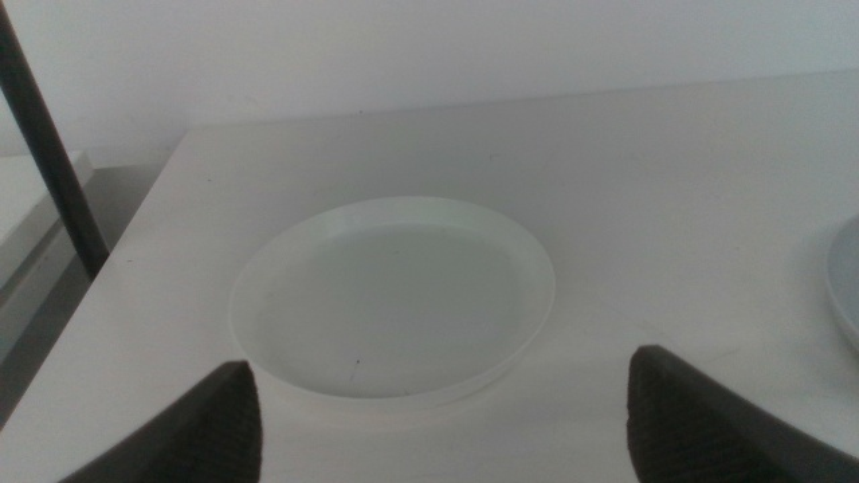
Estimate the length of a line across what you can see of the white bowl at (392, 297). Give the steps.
Physical size: about 18.3 cm
Edges: (230, 303), (550, 303)
Size in pixels = 550 - 230 = 320 px
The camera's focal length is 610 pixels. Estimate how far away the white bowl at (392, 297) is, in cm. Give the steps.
Depth = focal length * physical size / size in pixels = 610 * 18.3 / 320 = 34.9 cm
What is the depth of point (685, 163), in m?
0.491
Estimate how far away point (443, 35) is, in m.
0.586
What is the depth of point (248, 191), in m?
0.505
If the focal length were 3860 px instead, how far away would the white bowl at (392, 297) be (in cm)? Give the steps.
Depth = focal length * physical size / size in pixels = 3860 * 18.3 / 320 = 220.7 cm
